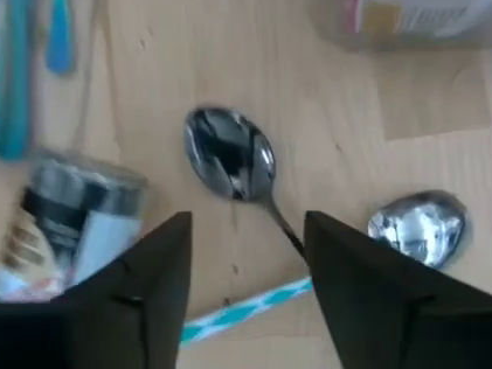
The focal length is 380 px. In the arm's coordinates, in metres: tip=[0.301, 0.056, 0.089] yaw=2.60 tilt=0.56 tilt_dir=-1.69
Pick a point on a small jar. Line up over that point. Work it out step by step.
Small jar: at (63, 230)
Where the gripper would land: (273, 221)
Error right in the image ~ -0.078 m
Error up in the image ~ -0.004 m
Image right, in the arm's axes = (cos(yaw), sin(yaw)) = (cos(2.60), sin(2.60)) = (-0.857, 0.516)
Image up, in the arm's axes = (-sin(yaw), cos(yaw)) = (-0.516, -0.857)
Move = error right * image right + error up * image up = -0.078 * (-0.857, 0.516) + (-0.004) * (-0.516, -0.857) = (0.069, -0.037) m
Goal = tip + move = (0.301, 0.056) + (0.069, -0.037) = (0.370, 0.019) m
Distance to move = sqrt(0.069**2 + (-0.037)**2) = 0.078 m
Lined up before moving (within 0.02 m)? 0.078 >= 0.02, so no
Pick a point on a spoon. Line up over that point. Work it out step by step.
Spoon: at (230, 158)
Where the gripper would land: (273, 221)
Error right in the image ~ -0.019 m
Error up in the image ~ 0.032 m
Image right, in the arm's axes = (cos(yaw), sin(yaw)) = (cos(2.60), sin(2.60)) = (-0.857, 0.516)
Image up, in the arm's axes = (-sin(yaw), cos(yaw)) = (-0.516, -0.857)
Move = error right * image right + error up * image up = -0.019 * (-0.857, 0.516) + 0.032 * (-0.516, -0.857) = (0.000, -0.037) m
Goal = tip + move = (0.301, 0.056) + (0.000, -0.037) = (0.301, 0.019) m
Distance to move = sqrt(0.000**2 + (-0.037)**2) = 0.037 m
Lined up before moving (within 0.02 m)? 0.037 >= 0.02, so no
